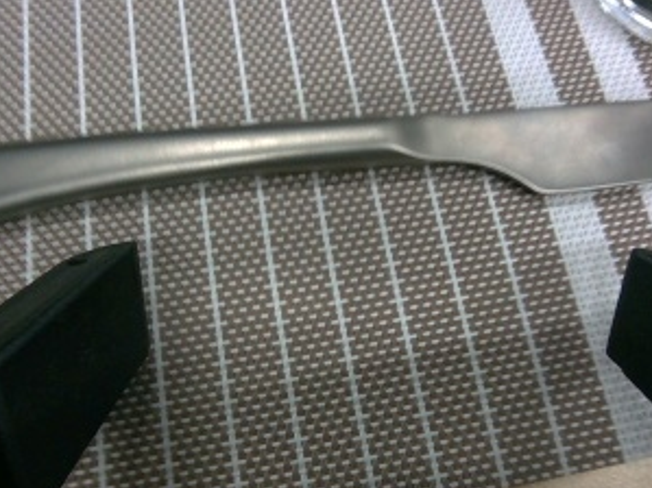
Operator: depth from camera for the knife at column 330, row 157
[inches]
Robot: 4.2 in
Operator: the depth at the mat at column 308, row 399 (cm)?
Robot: 9.7 cm
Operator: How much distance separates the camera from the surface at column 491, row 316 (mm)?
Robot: 101 mm
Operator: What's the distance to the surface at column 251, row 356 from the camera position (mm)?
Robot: 99 mm
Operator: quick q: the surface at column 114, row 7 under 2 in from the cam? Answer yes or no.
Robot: no
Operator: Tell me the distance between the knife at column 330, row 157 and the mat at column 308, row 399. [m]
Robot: 0.052 m
